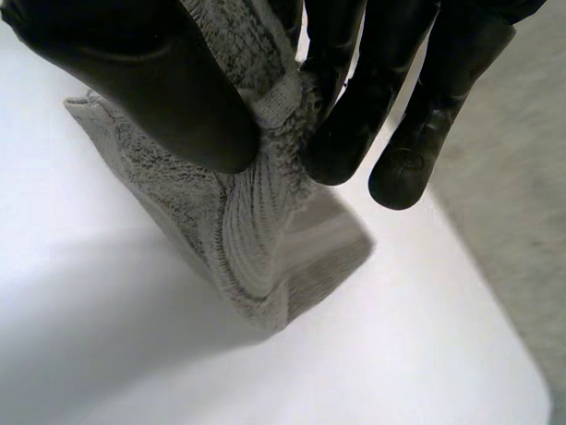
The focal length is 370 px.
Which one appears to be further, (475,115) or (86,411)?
(475,115)

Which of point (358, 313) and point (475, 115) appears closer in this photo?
point (358, 313)

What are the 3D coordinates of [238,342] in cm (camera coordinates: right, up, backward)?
(-3.5, -10.2, -28.6)

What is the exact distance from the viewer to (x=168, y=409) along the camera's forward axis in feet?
0.761

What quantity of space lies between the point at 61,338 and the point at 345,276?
0.273 meters

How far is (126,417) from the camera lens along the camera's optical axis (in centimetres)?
21.7

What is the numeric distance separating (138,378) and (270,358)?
10.8 cm

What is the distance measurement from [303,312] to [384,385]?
123 millimetres

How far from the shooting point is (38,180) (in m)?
0.249

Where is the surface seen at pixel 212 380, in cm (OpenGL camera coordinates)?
(-5.0, -12.0, -26.0)

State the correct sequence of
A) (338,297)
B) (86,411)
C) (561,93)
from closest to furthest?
(86,411)
(338,297)
(561,93)

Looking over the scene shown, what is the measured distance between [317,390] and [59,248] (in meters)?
0.232

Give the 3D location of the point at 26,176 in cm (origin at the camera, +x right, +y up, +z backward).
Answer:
(-17.5, 2.5, -24.6)

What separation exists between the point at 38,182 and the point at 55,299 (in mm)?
84

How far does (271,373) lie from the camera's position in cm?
29.2

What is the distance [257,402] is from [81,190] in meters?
0.203

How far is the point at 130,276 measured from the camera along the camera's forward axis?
0.845 feet

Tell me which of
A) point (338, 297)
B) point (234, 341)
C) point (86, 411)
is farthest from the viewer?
point (338, 297)

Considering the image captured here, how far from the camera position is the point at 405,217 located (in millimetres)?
576

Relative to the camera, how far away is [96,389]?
215mm

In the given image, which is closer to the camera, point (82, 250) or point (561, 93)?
point (82, 250)

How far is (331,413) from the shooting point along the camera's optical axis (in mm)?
314

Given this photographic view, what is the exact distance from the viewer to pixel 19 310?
210 millimetres
